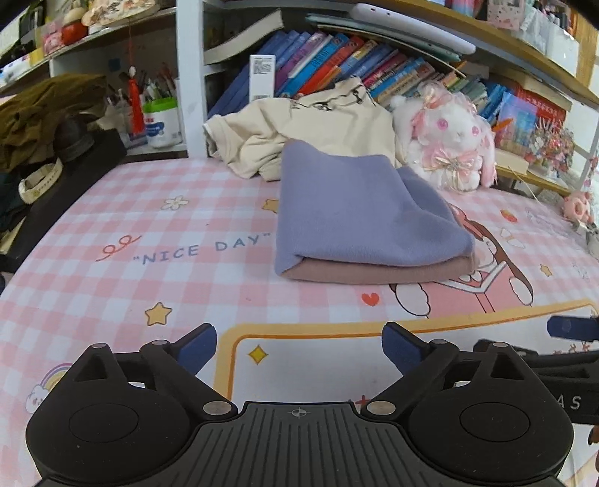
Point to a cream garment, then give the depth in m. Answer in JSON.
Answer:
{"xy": [310, 130], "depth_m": 0.413}

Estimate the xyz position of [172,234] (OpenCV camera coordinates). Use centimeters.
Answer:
(-14.8, -2.8, 29.9)

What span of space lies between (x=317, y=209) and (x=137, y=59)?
2.456 feet

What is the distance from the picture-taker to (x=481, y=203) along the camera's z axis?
409mm

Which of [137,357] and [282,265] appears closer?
[137,357]

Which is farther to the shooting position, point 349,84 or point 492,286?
point 349,84

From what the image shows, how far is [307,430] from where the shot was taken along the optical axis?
0.05 meters

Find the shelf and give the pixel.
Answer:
[499,47]

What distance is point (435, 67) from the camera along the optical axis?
416mm

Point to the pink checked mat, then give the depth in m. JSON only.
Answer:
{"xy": [156, 233], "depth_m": 0.299}

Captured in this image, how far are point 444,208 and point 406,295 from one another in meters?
0.11

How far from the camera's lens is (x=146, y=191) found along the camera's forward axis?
375 mm

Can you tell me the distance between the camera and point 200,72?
36.6cm

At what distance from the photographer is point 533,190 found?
47.3 cm

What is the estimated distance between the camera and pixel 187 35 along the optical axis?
12.35 inches

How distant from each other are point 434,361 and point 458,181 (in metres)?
0.43

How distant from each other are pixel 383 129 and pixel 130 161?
0.48 metres

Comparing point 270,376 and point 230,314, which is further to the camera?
point 230,314

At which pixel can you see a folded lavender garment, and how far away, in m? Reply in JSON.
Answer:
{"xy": [359, 213], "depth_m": 0.274}

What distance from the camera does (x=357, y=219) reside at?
0.872ft

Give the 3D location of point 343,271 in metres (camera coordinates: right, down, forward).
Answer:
(0.038, 0.011, 0.243)
